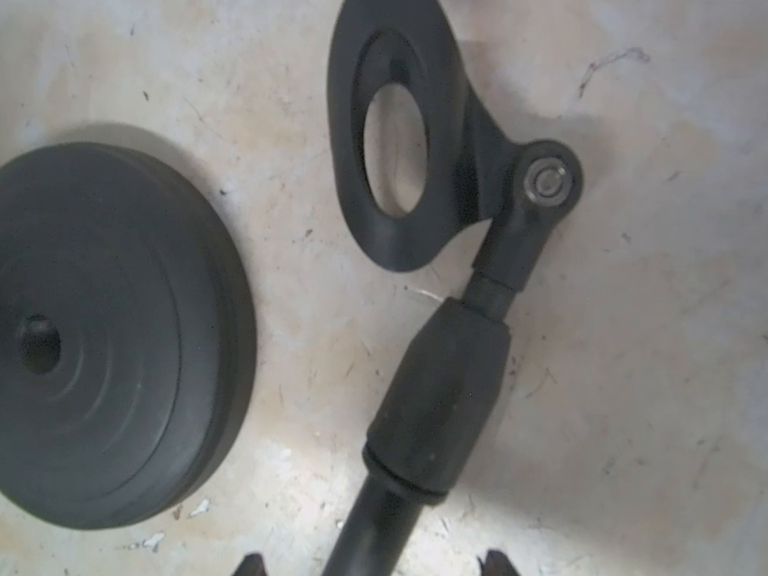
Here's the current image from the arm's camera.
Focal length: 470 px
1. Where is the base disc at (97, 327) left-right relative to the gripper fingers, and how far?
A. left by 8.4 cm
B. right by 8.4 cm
A
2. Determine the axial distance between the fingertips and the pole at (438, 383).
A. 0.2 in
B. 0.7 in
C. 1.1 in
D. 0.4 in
C
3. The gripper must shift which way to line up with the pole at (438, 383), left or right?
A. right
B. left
A
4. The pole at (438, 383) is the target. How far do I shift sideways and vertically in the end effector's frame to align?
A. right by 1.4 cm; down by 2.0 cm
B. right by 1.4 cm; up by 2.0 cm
B
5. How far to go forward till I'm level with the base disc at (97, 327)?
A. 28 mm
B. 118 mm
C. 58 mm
C
